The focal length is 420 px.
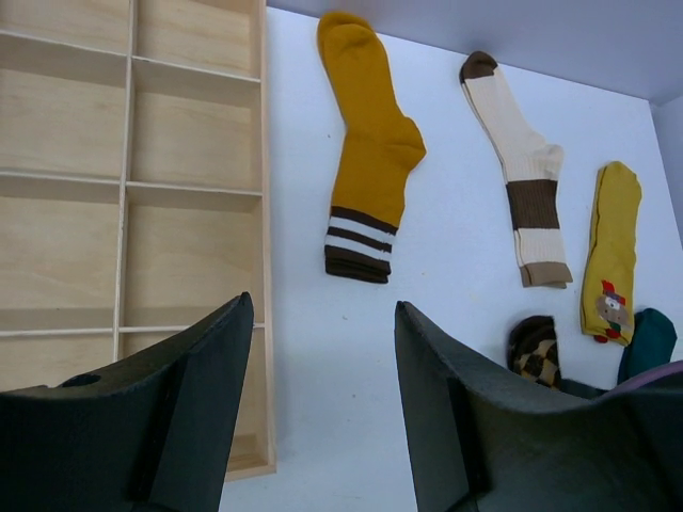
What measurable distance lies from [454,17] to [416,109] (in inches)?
4.51

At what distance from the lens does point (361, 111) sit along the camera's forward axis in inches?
18.18

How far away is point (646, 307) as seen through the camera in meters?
0.60

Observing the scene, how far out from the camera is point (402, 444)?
1.361 ft

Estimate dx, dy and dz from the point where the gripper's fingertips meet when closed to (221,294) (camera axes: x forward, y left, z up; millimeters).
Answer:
(220, 99, -14)

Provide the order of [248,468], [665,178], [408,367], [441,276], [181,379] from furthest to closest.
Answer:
1. [665,178]
2. [441,276]
3. [248,468]
4. [408,367]
5. [181,379]

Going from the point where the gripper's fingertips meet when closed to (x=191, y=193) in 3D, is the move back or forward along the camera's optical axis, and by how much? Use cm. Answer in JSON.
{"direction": "forward", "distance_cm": 19.2}

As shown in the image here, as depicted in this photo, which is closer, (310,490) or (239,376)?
(239,376)

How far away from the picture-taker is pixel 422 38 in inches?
20.56

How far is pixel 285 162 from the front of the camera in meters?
0.42

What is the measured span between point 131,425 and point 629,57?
29.85 inches

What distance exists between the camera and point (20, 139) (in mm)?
332

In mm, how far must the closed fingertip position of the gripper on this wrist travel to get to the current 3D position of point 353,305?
276

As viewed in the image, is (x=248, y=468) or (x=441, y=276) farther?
(x=441, y=276)

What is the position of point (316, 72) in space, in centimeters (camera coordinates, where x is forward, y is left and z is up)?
(45.7, 2.6, 20.5)

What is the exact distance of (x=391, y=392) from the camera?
42.1 cm

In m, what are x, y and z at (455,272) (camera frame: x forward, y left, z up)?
(0.480, -0.132, -0.016)

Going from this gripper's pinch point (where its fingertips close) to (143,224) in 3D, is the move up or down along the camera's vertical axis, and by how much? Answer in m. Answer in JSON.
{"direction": "up", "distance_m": 0.047}

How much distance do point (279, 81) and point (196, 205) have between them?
6.64 inches

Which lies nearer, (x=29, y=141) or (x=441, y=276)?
(x=29, y=141)

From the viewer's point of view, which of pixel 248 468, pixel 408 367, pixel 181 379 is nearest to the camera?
pixel 181 379

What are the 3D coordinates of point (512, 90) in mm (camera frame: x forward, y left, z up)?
(577, -241, 235)

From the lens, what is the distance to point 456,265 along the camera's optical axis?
482 mm

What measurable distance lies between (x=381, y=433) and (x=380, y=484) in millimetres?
46

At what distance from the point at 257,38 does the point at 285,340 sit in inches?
11.45

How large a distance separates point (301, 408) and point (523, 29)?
51.9 centimetres

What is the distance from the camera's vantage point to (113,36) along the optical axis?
1.227 feet
